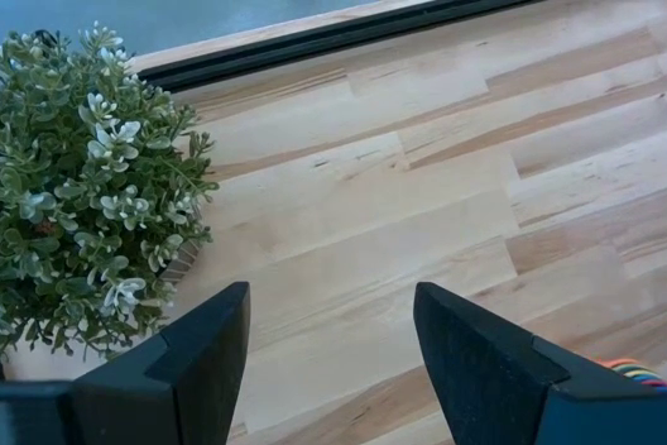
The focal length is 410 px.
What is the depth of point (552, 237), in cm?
42.1
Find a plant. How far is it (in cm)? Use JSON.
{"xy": [49, 183], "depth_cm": 16.5}
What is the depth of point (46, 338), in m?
0.20
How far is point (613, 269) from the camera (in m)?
0.43
